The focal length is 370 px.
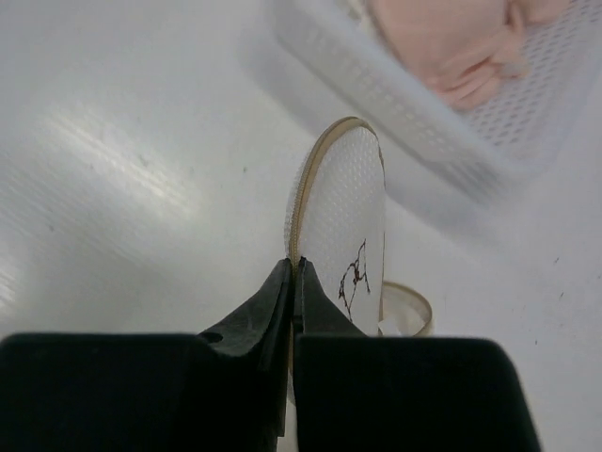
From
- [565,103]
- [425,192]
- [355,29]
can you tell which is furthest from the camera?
[425,192]

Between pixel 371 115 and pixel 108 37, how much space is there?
0.725 ft

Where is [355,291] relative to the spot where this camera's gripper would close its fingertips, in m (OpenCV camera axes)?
(0.032, 0.021, 0.066)

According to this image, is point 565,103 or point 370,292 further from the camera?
point 565,103

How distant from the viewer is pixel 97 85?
0.28 meters

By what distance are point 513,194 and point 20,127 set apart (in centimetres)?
43.2

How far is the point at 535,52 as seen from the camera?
1.126ft

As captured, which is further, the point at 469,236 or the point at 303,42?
the point at 469,236

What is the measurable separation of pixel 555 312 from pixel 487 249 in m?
0.10

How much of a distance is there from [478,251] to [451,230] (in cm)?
3.6

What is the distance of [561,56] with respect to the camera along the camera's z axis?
31.4 centimetres

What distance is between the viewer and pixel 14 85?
25.9cm

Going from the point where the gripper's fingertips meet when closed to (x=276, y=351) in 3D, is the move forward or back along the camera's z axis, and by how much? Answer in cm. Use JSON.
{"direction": "back", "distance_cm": 10.9}

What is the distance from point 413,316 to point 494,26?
27.3 centimetres

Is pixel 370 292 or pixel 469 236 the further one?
pixel 469 236

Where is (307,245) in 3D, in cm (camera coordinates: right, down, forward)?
(-0.1, 0.9, 16.0)

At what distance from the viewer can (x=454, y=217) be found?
0.35 metres

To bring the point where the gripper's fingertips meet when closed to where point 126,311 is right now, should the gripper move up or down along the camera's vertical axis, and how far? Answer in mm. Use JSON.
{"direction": "down", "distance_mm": 43}

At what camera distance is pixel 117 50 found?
0.927 ft

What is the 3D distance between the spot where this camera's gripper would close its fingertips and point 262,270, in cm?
14.8

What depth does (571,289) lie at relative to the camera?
0.39m

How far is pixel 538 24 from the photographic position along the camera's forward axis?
357mm

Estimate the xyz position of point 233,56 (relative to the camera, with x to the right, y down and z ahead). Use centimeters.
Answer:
(-6.3, -14.0, 30.9)

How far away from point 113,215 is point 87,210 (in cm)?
1.7

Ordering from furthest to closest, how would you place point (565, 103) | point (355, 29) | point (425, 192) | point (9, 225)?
point (425, 192) > point (565, 103) > point (9, 225) > point (355, 29)

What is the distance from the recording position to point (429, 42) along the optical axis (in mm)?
323

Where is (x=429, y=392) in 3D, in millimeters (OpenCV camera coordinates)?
(10, 14, 31)
